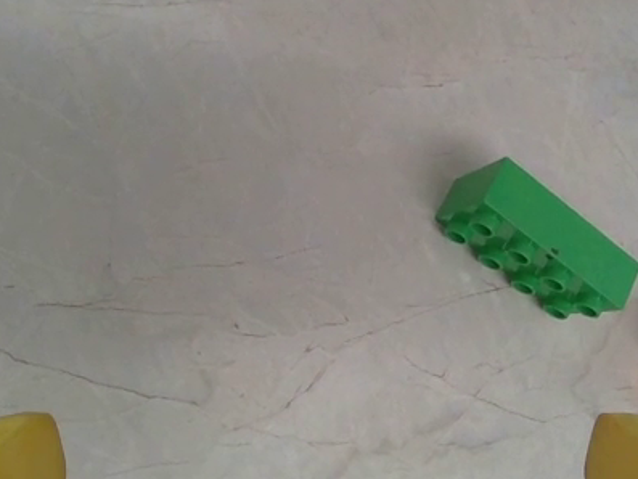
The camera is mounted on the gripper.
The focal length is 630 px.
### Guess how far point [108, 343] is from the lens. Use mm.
187 millimetres

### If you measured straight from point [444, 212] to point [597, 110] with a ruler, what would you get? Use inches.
4 inches

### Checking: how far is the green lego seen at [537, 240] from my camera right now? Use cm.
21 centimetres

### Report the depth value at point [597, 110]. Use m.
0.27 metres

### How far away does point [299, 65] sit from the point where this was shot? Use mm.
222 millimetres

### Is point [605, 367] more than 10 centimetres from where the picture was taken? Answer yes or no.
Yes

